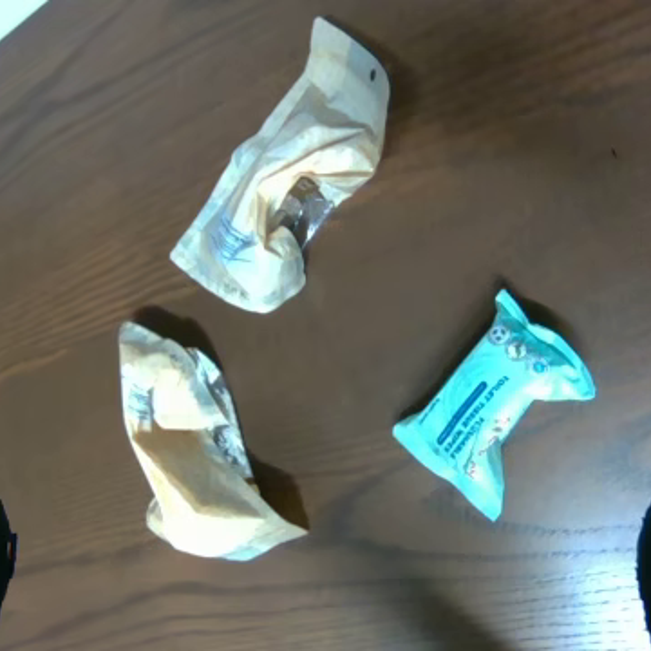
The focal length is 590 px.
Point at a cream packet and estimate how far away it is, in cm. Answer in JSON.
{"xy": [313, 147], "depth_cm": 40.2}
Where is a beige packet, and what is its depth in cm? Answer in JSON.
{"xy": [208, 512], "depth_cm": 42.8}
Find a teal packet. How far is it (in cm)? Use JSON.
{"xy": [523, 367], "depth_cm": 34.4}
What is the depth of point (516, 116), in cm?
39.4
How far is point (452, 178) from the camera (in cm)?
41.2
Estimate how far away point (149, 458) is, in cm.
44.3
